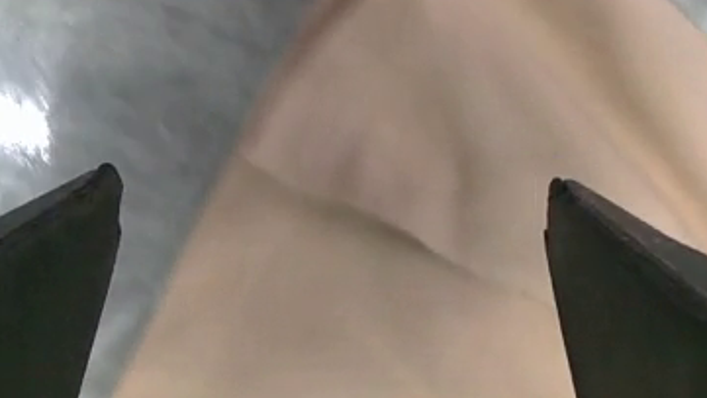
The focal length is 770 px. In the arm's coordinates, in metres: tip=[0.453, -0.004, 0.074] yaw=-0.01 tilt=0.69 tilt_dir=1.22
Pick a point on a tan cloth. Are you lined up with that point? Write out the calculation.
Tan cloth: at (345, 395)
Spot straight below the gripper: (283, 119)
Error right in the image: about 0.019 m
Error up in the image: about -0.087 m
Image right, in the arm's axes = (cos(yaw), sin(yaw)) = (cos(-0.01), sin(-0.01)) = (1.000, -0.010)
Image up, in the arm's axes = (-sin(yaw), cos(yaw)) = (0.010, 1.000)
Move = error right * image right + error up * image up = 0.019 * (1.000, -0.010) + (-0.087) * (0.010, 1.000) = (0.018, -0.087) m
Goal = tip + move = (0.453, -0.004) + (0.018, -0.087) = (0.471, -0.091) m
Distance to move = sqrt(0.018^2 + (-0.087)^2) = 0.089 m
Lined up (within 0.02 m)? 0.089 >= 0.02, so no
